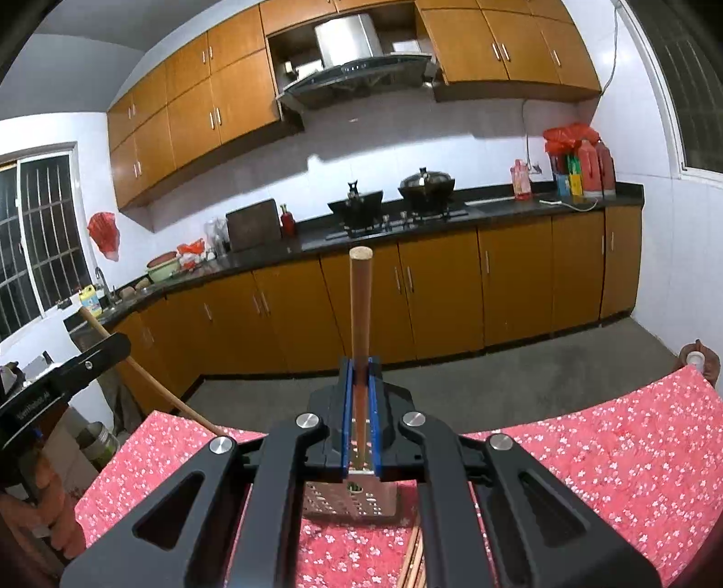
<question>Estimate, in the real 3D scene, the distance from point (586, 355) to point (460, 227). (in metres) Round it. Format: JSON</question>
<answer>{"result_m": 1.00}</answer>
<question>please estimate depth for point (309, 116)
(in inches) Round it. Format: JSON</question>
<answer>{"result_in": 62}</answer>
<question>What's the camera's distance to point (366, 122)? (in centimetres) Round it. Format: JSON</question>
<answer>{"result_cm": 156}</answer>
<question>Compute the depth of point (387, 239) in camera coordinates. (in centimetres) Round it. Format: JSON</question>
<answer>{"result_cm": 126}</answer>
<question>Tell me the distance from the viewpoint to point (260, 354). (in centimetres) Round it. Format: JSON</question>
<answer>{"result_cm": 160}</answer>
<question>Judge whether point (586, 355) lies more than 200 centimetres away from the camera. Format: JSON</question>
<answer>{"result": false}</answer>
